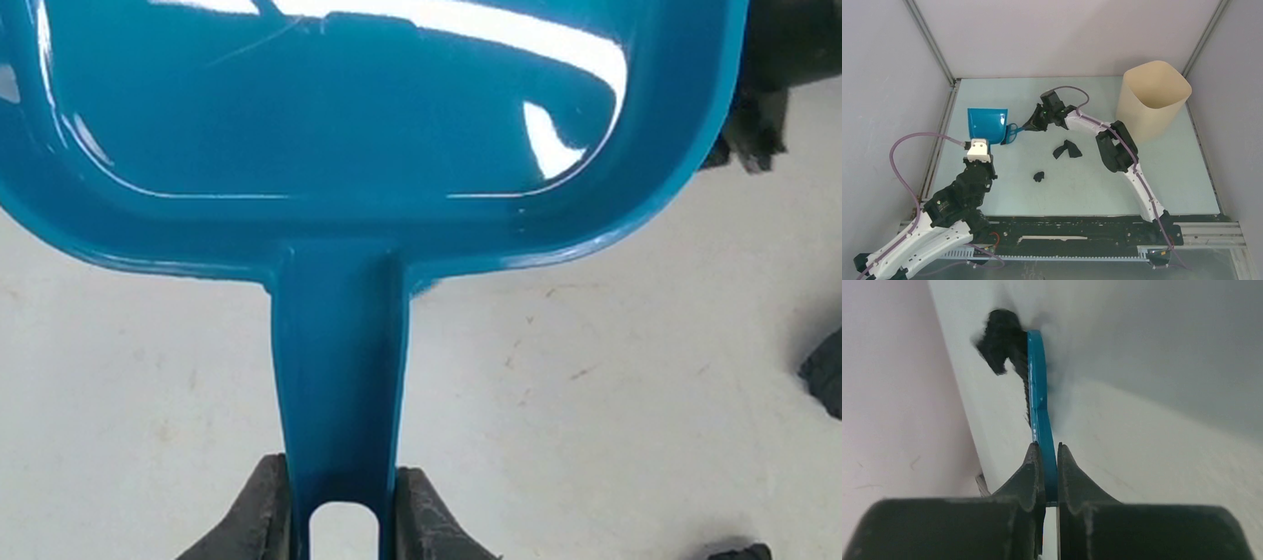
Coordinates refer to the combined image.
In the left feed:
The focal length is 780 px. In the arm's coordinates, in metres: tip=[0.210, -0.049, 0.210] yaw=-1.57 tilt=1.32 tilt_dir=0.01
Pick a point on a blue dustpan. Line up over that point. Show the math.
Blue dustpan: pixel (342, 95)
Where the gripper would land: (354, 483)
Gap right in the image ≈ 0.002 m
Gap up in the image ≈ 0.049 m
Image right, in the arm's axes = (cos(yaw), sin(yaw)) = (cos(-1.57), sin(-1.57)) = (0.001, -1.000)
Image up, in the arm's axes = (-sin(yaw), cos(yaw)) = (1.000, 0.001)
Move = gap right * image right + gap up * image up = 0.002 * (0.001, -1.000) + 0.049 * (1.000, 0.001) = (0.049, -0.002) m
Goal = tip + move = (0.210, -0.049) + (0.049, -0.002) = (0.259, -0.051) m
Distance to move = sqrt(0.049^2 + (-0.002)^2) = 0.049 m
Already lined up (within 0.02 m)? 0.049 >= 0.02, so no
